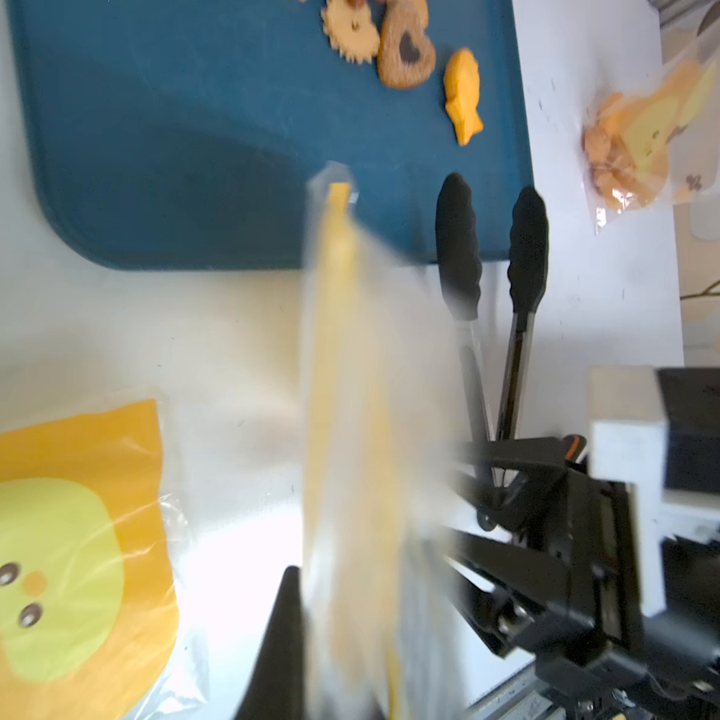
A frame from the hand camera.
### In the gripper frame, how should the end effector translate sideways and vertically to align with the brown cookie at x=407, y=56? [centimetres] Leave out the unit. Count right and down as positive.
7, -14

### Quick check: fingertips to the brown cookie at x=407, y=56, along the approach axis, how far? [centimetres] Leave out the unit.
27

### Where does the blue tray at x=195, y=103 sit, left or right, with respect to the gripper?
left

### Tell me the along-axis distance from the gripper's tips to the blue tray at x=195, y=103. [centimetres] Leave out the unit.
18

